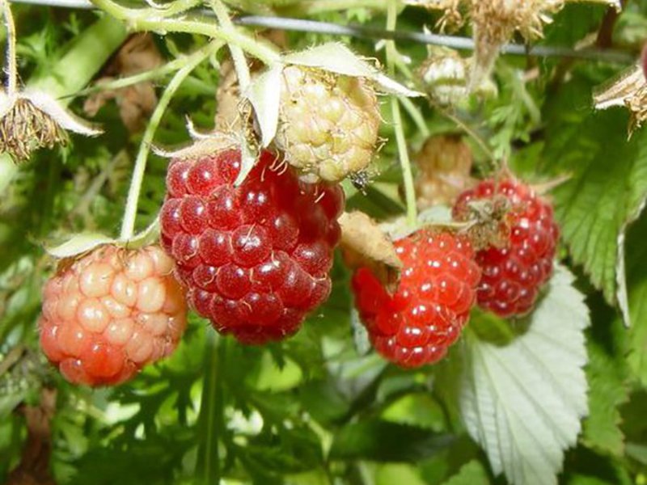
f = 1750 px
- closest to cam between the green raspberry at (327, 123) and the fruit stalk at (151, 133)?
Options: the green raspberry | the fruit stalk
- the green raspberry
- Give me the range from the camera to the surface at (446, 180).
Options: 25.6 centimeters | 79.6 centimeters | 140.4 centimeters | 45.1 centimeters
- 25.6 centimeters
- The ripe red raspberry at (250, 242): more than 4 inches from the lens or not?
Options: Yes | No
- Yes
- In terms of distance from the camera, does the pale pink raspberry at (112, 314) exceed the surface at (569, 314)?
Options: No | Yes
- No
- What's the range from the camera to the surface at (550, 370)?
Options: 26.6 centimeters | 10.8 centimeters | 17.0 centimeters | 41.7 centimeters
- 26.6 centimeters
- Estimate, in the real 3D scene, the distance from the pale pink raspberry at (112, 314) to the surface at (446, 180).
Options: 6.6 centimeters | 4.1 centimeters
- 6.6 centimeters
